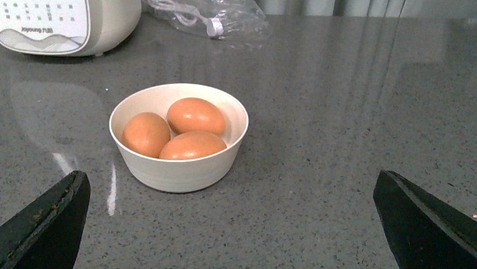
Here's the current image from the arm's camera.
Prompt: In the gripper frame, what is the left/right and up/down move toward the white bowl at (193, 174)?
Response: It's 1.1 centimeters left and 11.4 centimeters down in the gripper's frame.

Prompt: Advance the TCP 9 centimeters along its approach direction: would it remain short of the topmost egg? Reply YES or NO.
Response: YES

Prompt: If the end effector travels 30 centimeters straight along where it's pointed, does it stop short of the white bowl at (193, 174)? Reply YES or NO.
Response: NO

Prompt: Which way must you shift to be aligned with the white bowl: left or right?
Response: Looks like left.

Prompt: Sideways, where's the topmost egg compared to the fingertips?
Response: 1.4 centimeters left, more or less.

